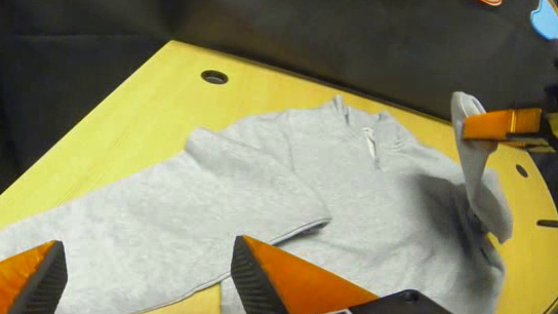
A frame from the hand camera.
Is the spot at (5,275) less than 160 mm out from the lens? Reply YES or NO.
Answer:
YES.
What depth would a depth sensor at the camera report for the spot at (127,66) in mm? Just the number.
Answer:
614
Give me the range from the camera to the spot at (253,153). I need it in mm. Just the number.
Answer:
379
